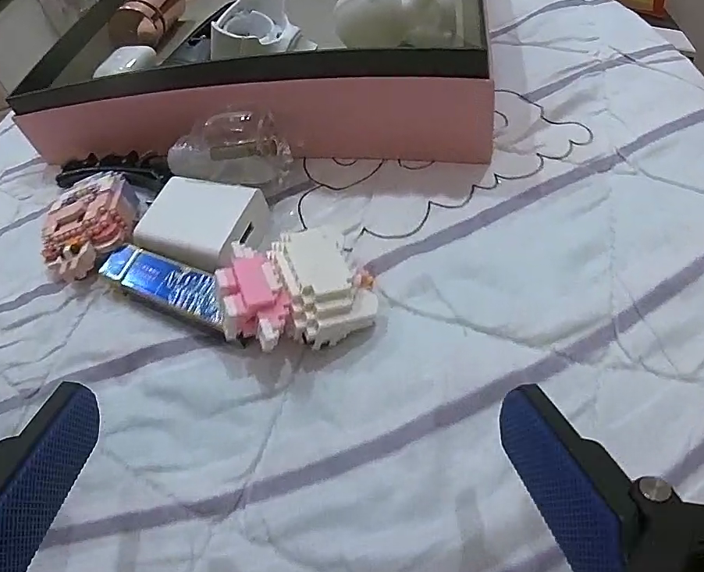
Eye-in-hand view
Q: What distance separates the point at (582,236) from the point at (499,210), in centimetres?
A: Somewhere around 3.7 cm.
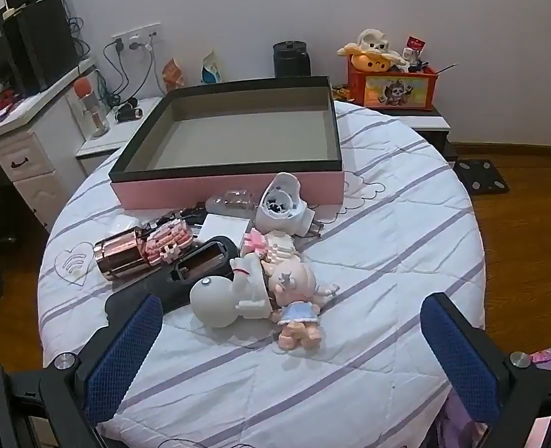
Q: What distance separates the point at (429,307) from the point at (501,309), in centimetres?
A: Somewhere around 112.2 cm.
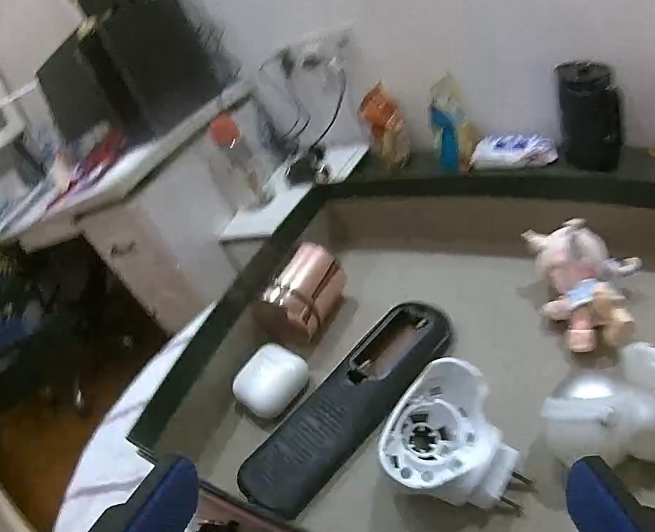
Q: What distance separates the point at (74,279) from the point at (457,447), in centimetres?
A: Somewhere around 174.0 cm.
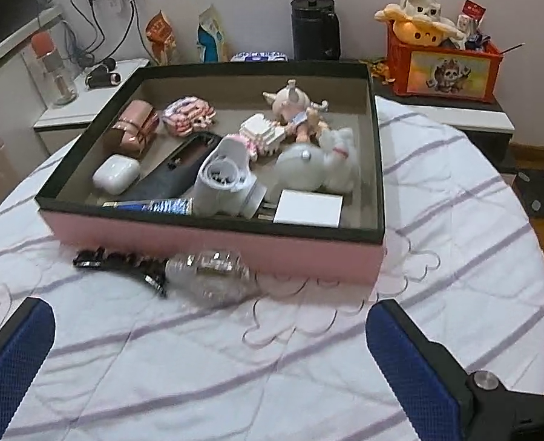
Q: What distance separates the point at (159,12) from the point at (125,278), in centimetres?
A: Somewhere around 110.2 cm.
